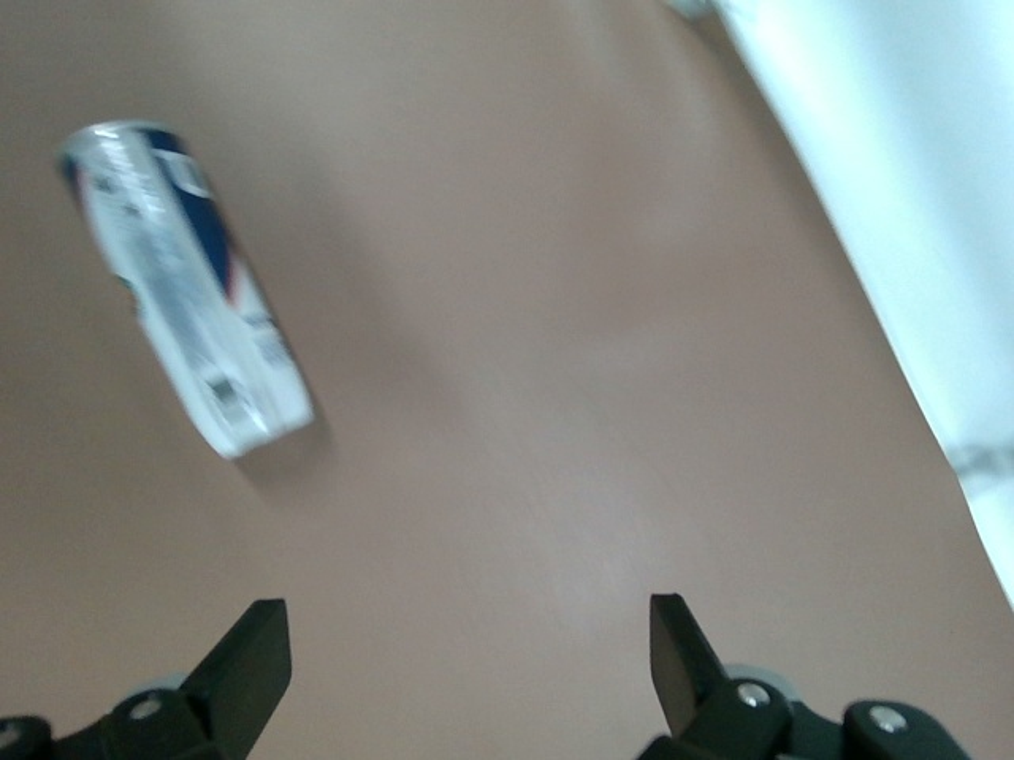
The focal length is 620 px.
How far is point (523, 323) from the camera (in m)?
0.471
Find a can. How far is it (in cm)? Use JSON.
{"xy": [146, 198], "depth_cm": 36.3}
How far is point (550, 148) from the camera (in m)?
0.470
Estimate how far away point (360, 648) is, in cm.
46.3
